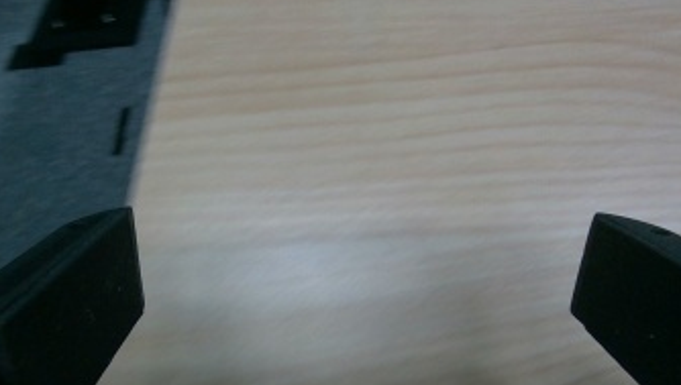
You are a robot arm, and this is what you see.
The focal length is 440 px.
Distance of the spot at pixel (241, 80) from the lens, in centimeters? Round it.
18 centimeters
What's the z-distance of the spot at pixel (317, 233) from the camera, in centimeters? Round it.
14 centimeters
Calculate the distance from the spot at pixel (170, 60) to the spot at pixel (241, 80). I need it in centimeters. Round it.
4 centimeters
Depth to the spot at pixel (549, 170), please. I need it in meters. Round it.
0.15 meters
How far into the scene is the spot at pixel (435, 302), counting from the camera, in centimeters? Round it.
12 centimeters
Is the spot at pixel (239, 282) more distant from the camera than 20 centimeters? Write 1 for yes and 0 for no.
0
